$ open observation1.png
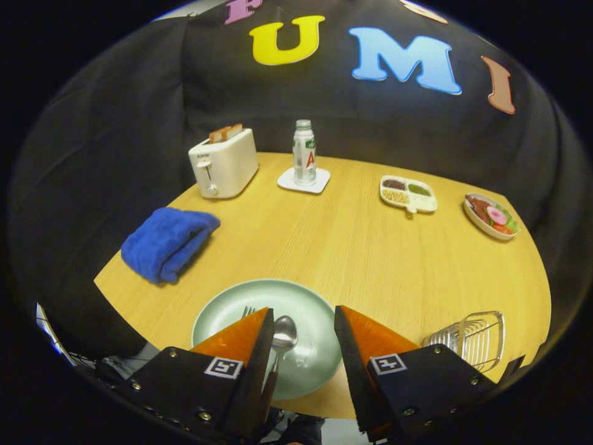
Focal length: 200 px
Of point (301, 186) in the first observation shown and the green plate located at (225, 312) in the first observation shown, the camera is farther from point (301, 186) in the first observation shown.
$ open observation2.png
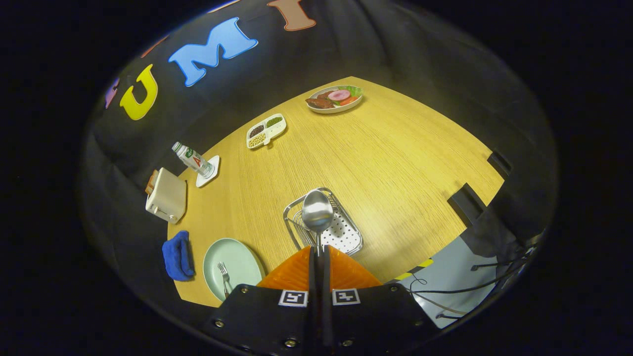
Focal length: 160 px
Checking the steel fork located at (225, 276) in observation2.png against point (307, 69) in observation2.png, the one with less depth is the steel fork located at (225, 276) in observation2.png.
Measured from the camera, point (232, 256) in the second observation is 30.8 centimetres away.
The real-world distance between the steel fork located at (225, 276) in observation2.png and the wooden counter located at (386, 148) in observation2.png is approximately 52.8 centimetres.
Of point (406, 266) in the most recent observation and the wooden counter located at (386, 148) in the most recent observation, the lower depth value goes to point (406, 266) in the most recent observation.
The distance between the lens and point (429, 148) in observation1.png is 62.7 centimetres.
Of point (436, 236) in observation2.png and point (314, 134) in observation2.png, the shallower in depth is point (436, 236) in observation2.png.
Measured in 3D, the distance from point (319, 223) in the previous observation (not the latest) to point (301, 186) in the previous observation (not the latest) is 17.9 centimetres.
